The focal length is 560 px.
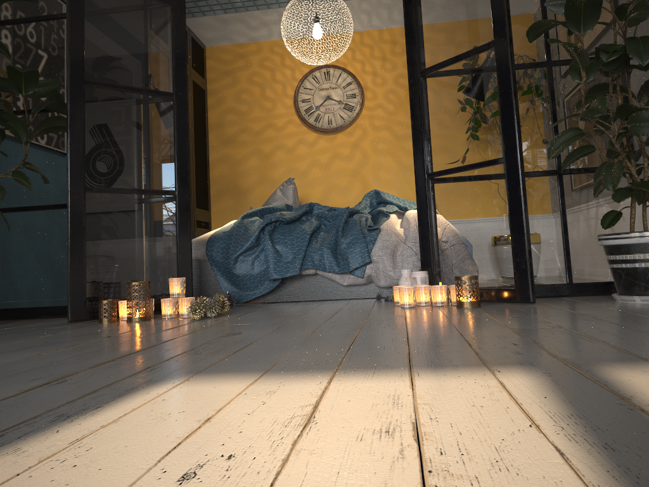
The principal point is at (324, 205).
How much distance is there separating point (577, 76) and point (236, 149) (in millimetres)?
4073

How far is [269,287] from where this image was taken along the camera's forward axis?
11.4ft

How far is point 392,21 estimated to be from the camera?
19.1ft

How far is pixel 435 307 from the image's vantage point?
103 inches

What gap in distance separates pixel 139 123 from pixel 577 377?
2583mm

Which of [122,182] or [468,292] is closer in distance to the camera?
[468,292]

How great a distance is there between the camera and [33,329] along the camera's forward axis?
256 centimetres

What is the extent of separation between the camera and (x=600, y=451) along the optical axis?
636 millimetres

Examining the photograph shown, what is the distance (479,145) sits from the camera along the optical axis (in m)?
2.69

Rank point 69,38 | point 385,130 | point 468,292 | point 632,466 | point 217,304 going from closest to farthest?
point 632,466
point 468,292
point 217,304
point 69,38
point 385,130

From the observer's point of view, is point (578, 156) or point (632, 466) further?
point (578, 156)

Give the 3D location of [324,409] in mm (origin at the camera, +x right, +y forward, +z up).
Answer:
(1, 887, -324)

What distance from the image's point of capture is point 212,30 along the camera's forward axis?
240 inches

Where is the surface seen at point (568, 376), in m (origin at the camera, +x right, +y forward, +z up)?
(0.45, 1.04, -0.32)

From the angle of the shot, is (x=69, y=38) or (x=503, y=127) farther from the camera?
(x=69, y=38)

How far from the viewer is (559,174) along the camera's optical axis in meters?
2.90

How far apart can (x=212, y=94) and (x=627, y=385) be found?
5562 millimetres

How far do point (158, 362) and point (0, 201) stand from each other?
2.43 meters

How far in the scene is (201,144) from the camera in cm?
571

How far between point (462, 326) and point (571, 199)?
1.38 metres

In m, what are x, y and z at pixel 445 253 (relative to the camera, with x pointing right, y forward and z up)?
(0.61, 2.84, -0.24)

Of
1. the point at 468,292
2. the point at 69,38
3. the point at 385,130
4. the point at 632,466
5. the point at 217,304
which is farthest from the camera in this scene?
the point at 385,130

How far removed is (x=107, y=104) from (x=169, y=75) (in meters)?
0.40
